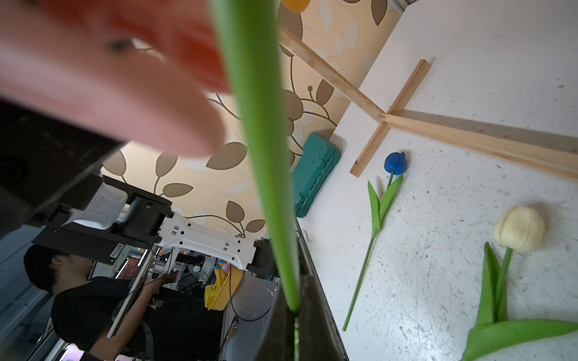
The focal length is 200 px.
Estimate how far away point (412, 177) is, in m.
0.36
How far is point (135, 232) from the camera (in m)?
0.39
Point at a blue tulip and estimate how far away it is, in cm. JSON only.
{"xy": [394, 166], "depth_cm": 37.3}
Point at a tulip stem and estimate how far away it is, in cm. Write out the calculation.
Pixel: (500, 283)
Opposite edges: (495, 304), (509, 247)
Apparent span = √((509 - 495)² + (304 - 247)²) = 59 px
Real span ≈ 5.7 cm
Depth = focal length × real span / apparent span = 200 × 5.7 / 59 = 19.3 cm
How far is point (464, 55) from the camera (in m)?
0.36
